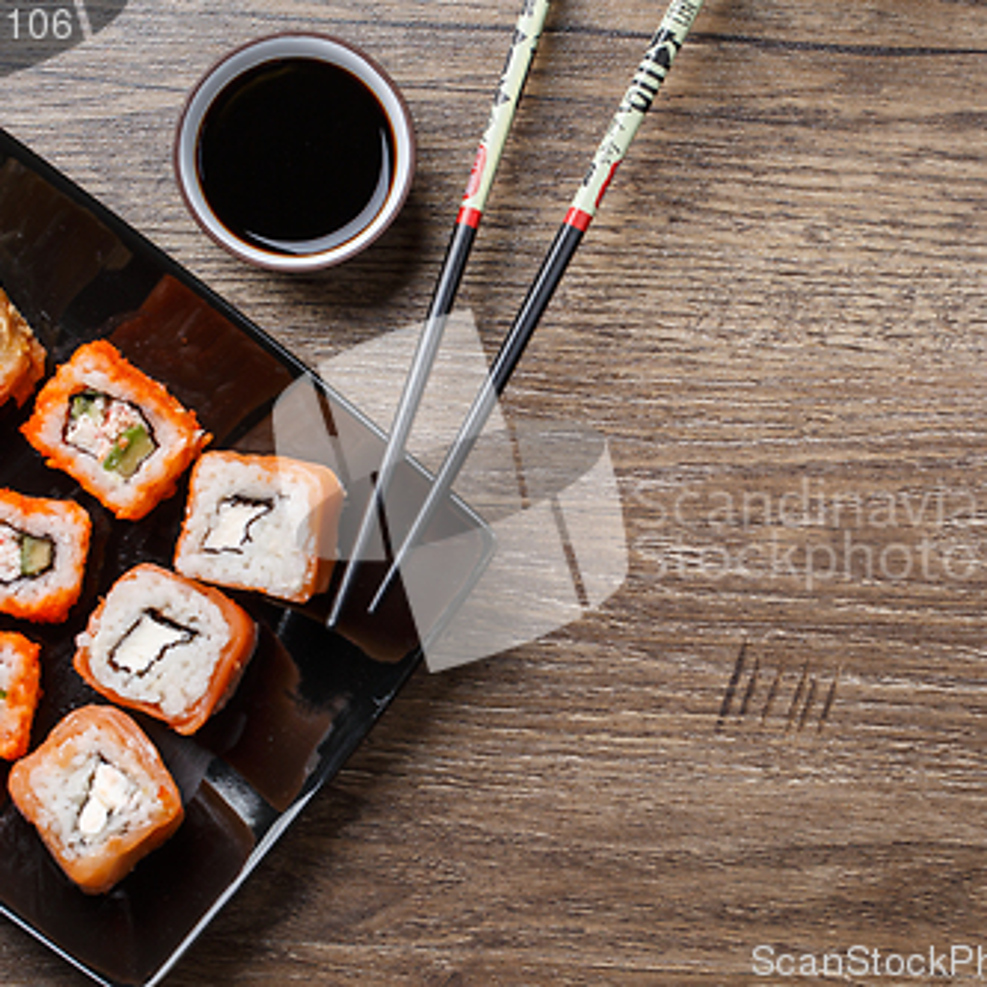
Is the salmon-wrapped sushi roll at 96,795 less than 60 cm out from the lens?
Yes
